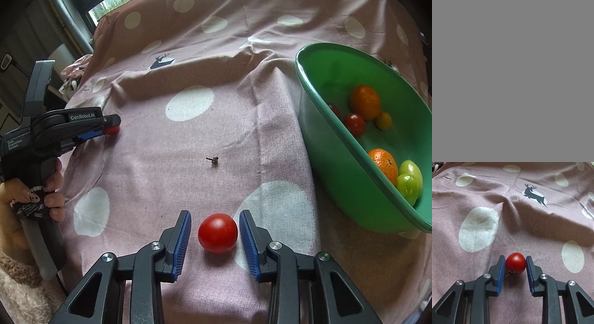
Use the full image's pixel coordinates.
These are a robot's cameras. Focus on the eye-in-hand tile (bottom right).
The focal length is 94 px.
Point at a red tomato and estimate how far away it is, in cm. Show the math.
Pixel: (515, 262)
Opposite edges: (514, 252), (516, 274)
Size in the image = sqrt((516 - 514)**2 + (274 - 252)**2) = 22 px
Real size ~ 2.8 cm
Distance from the camera = focal length * real size / size in the image = 94 * 2.8 / 22 = 12.0 cm
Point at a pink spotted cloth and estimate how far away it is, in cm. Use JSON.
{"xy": [455, 257], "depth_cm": 10.3}
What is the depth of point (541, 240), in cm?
16.2
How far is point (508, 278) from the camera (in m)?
0.118
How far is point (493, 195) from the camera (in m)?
0.157
